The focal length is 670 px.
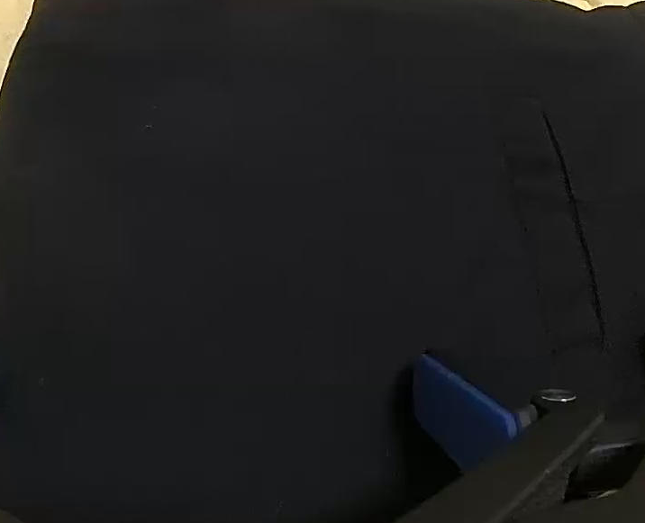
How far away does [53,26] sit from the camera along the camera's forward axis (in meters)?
0.229

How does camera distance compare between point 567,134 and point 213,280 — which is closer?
point 213,280

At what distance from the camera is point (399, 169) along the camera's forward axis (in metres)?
0.191

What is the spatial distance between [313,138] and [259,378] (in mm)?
78

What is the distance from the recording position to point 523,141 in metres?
0.198

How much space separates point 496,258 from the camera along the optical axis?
0.574 ft

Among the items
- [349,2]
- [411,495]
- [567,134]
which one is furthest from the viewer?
[349,2]

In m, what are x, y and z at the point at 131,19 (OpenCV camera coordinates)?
(-0.068, -0.089, 0.228)

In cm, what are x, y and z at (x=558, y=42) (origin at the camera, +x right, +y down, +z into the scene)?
(8.6, -7.5, 22.1)

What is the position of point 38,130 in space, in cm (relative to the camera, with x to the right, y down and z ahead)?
(-9.0, -4.1, 19.8)

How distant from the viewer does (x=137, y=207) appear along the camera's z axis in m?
0.179

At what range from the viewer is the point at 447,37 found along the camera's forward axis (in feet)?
0.727

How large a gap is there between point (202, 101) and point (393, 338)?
3.85 inches

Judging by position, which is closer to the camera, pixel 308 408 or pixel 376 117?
pixel 308 408

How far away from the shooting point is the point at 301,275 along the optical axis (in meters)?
0.170

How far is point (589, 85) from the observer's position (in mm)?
211

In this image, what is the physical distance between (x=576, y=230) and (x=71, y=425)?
0.141 m

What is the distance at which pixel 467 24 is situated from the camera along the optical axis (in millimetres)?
225

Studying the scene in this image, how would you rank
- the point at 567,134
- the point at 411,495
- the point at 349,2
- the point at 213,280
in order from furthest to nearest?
the point at 349,2
the point at 567,134
the point at 213,280
the point at 411,495

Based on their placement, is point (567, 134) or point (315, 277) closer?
point (315, 277)

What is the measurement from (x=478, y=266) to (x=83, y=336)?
0.333 feet

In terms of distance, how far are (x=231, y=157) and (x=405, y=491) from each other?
0.105 metres

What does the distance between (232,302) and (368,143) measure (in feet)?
0.216
